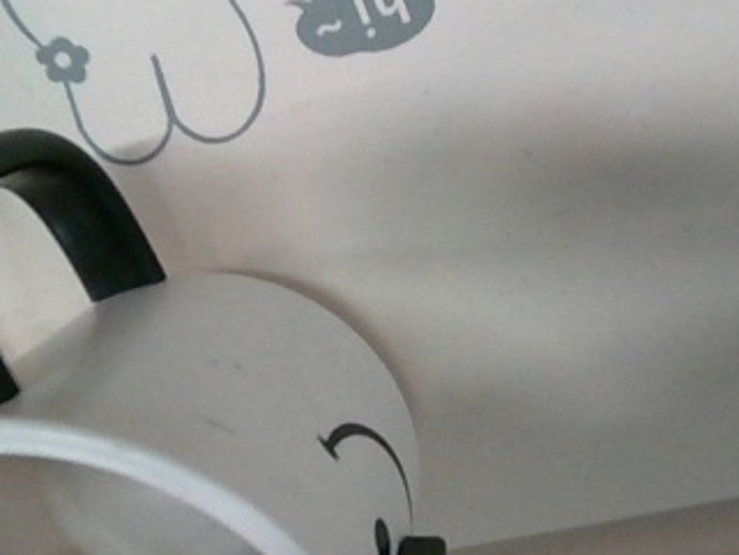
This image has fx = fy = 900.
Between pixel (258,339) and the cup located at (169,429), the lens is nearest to the cup located at (169,429).
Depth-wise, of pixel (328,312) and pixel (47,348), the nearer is pixel (47,348).
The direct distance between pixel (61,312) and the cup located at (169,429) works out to 97 mm.
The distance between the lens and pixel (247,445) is 120 mm.
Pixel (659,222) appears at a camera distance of 184 mm.
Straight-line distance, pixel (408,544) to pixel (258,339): 45 mm.
